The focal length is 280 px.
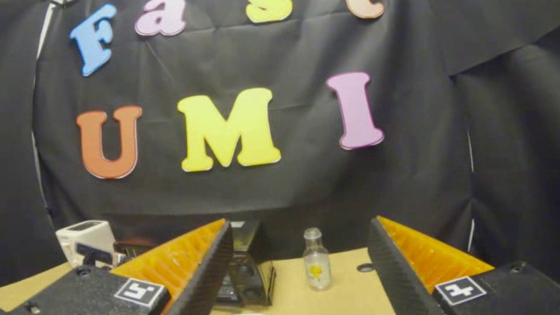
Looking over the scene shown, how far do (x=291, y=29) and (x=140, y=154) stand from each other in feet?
2.632

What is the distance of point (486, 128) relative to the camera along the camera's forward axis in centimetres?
74.4

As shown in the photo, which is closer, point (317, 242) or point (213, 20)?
point (317, 242)

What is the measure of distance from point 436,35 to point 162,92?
1144 mm

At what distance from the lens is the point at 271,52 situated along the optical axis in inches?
37.48

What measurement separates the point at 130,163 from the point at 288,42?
2.648 feet

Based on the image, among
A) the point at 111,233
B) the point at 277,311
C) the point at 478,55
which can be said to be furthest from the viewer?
the point at 111,233

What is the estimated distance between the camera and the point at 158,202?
94.1 cm

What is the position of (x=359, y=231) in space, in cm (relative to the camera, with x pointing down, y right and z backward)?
(31.1, 28.0, -93.0)

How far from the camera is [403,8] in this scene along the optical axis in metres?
0.913

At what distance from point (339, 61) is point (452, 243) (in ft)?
3.106

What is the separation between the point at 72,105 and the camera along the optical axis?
3.045 feet

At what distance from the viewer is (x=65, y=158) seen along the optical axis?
932mm

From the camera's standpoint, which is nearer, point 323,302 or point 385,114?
point 323,302

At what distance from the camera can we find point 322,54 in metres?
0.933

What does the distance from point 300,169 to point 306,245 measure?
1.219 ft

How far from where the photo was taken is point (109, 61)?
927 mm

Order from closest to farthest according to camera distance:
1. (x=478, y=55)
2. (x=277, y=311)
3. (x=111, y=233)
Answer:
(x=277, y=311), (x=478, y=55), (x=111, y=233)

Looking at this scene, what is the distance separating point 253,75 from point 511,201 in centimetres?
105.2

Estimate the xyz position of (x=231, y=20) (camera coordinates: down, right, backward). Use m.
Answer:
(-0.613, -0.207, -0.951)

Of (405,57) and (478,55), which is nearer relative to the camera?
(478,55)

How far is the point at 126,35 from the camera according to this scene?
925 mm

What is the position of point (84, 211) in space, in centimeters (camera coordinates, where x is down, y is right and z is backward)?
(30.7, -84.3, -94.0)
